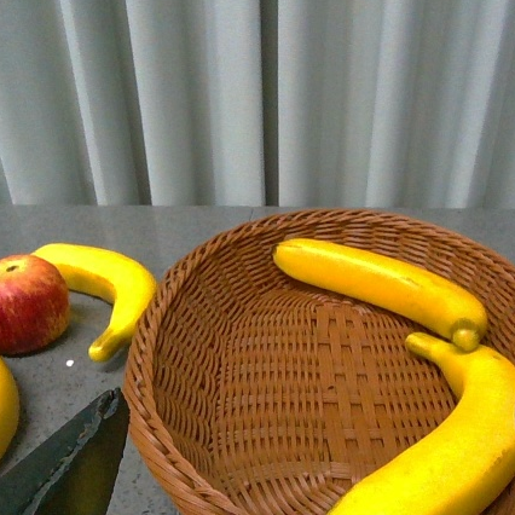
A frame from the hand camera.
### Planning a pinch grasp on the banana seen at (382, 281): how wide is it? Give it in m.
Approximately 0.038 m

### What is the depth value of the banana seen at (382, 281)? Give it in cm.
Approximately 37.3 cm

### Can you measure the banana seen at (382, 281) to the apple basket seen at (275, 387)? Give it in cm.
Approximately 12.2 cm

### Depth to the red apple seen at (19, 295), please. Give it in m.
Approximately 0.345 m

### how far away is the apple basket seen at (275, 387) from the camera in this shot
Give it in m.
Approximately 0.320 m

